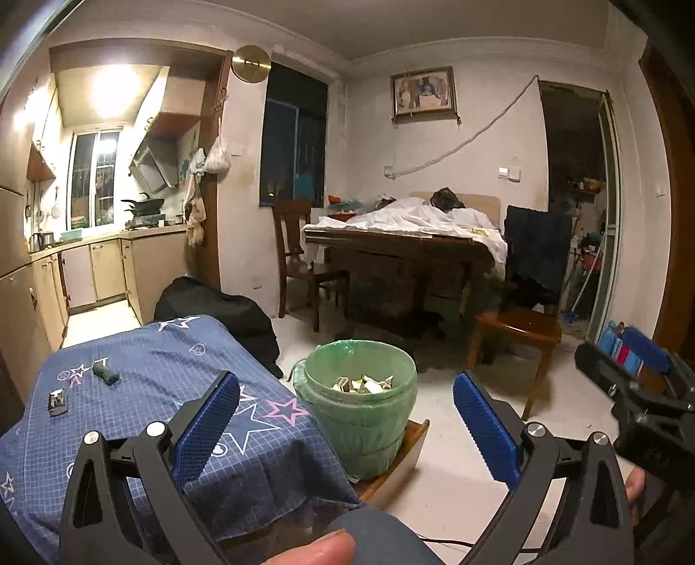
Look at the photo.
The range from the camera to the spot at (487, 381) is 125 centimeters.
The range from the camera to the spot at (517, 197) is 156 centimeters.
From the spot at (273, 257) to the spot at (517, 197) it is 193 centimeters.
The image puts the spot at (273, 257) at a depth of 204 centimeters.
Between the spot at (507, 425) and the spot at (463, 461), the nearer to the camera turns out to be the spot at (507, 425).
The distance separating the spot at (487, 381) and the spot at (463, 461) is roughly 60 centimeters.
